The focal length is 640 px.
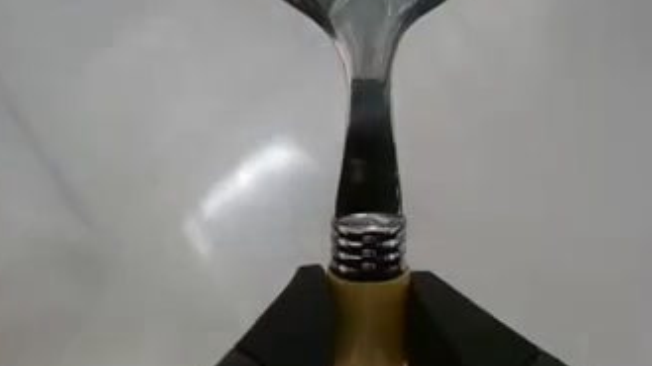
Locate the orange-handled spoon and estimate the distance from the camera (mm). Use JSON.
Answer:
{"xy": [363, 123], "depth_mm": 103}

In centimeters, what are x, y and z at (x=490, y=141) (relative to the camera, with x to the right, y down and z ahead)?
(6.1, -1.5, 24.1)

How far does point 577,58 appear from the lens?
9.73 inches

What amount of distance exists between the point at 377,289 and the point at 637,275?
17.3 centimetres

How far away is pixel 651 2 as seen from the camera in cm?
25.1

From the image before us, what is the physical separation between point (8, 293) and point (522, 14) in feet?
0.718

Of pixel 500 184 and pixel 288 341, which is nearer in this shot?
pixel 288 341

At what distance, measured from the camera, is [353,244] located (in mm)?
99

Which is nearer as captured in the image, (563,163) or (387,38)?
(387,38)

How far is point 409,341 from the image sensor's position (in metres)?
0.095

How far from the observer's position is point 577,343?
22.9cm

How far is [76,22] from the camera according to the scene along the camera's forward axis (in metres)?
0.247

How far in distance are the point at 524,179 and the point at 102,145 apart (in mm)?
158

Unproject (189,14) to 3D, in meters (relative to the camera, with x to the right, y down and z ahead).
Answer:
(-0.053, -0.065, 0.248)

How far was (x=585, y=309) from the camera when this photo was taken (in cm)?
23.1

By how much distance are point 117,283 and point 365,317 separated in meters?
0.157

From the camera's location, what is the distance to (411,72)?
9.67 inches
